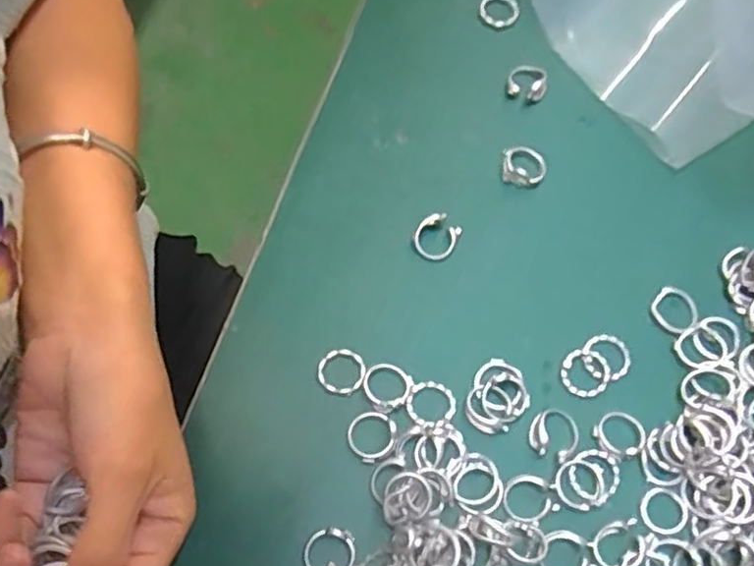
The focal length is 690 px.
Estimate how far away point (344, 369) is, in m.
0.314
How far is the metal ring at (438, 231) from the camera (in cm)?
33.8
